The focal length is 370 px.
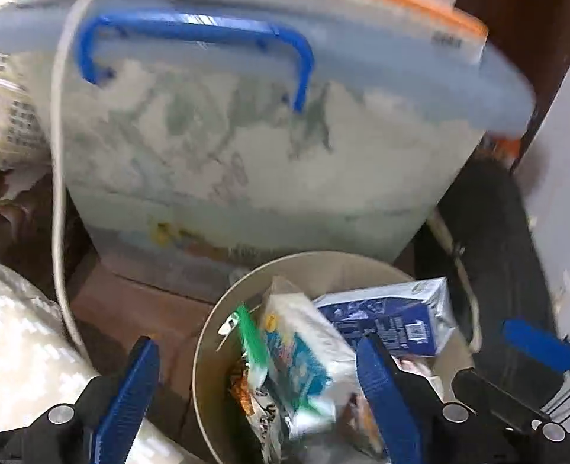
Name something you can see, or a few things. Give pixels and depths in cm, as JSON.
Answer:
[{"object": "beige trash bin", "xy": [204, 388], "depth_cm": 22.6}]

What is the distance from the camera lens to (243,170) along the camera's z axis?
11.43 inches

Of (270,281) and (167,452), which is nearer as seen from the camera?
(167,452)

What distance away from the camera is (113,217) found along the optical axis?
0.379 meters

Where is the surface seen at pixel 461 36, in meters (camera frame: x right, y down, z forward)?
(0.127, -0.140, 0.210)

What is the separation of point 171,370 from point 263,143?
327mm

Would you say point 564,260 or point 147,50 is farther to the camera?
point 564,260

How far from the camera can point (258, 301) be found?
1.011ft

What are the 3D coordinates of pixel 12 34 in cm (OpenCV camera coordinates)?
(-21.7, -16.7, 20.1)

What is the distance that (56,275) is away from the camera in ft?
0.806

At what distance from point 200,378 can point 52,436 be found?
0.178 metres

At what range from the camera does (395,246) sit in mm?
355

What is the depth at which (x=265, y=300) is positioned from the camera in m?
0.293

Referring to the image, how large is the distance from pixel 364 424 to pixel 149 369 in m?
0.179

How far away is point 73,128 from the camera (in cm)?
28.6

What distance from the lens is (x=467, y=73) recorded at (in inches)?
7.80

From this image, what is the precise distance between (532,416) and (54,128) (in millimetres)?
315

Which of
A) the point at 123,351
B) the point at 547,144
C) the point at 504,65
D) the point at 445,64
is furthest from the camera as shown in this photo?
the point at 547,144
